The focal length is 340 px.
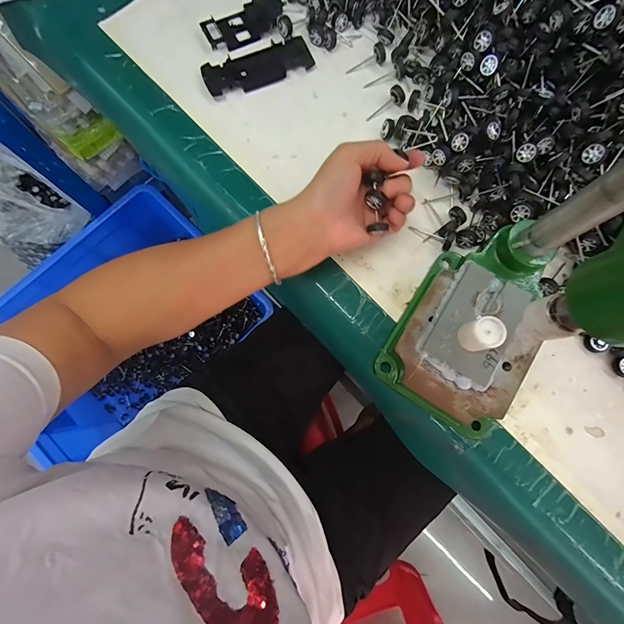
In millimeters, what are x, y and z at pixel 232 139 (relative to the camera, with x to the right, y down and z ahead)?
(-88, -190, 375)

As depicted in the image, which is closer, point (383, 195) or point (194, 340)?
point (383, 195)

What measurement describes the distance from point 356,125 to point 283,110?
0.276 ft

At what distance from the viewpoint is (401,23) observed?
0.403 metres

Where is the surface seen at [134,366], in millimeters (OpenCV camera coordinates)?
(-550, 168, 1058)

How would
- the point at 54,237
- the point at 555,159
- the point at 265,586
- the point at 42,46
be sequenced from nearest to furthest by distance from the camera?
the point at 265,586 < the point at 555,159 < the point at 42,46 < the point at 54,237

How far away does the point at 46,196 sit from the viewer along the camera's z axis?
0.961 meters

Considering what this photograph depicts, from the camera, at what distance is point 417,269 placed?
0.349 meters

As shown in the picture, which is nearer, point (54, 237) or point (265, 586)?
point (265, 586)

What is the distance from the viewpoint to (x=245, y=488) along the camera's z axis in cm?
36.2

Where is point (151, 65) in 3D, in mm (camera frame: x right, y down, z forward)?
(-182, -280, 388)

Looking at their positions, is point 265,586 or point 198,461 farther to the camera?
point 198,461

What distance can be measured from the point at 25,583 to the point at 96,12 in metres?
0.555

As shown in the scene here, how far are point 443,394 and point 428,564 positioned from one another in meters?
1.015

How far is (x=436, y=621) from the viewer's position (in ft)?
2.748

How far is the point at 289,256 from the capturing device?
286 mm

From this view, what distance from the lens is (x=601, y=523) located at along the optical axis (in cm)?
30.3

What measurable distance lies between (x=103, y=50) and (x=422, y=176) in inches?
15.53

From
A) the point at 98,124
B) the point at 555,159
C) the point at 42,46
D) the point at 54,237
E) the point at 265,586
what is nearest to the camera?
the point at 265,586

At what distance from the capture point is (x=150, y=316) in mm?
284

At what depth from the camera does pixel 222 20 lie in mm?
406

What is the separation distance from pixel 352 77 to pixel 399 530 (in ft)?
1.871

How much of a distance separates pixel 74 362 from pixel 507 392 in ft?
1.168
